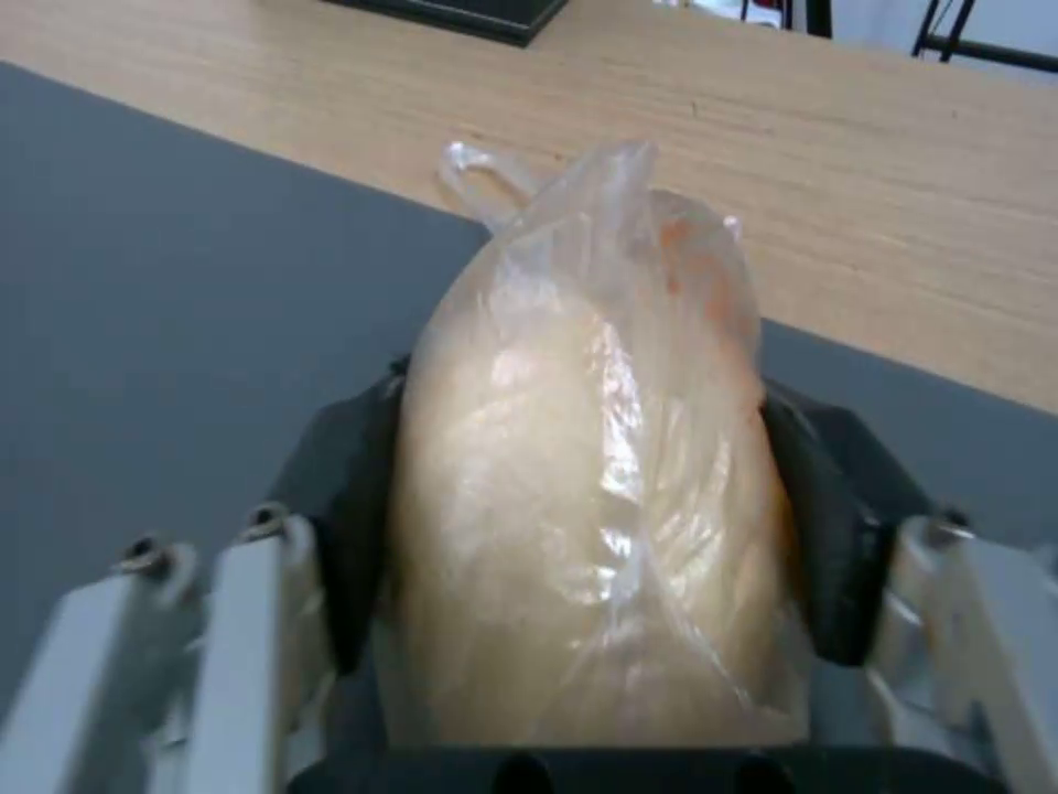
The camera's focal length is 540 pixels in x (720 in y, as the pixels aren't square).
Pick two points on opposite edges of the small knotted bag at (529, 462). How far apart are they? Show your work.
True size ≈ 7.0 cm
Edges: (394, 477), (767, 437)
Size in the image = √((767 − 394)² + (477 − 437)²) = 375 px
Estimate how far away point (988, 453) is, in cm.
14.2
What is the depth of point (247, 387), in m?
0.143
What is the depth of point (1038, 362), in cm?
16.5
